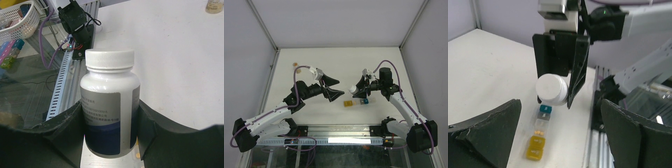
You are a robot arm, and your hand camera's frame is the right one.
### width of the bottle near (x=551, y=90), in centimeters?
It's about 5.1 centimetres across.

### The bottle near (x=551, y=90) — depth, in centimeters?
It's 20.0 centimetres away.

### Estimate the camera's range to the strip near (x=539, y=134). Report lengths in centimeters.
Its depth is about 41.4 centimetres.

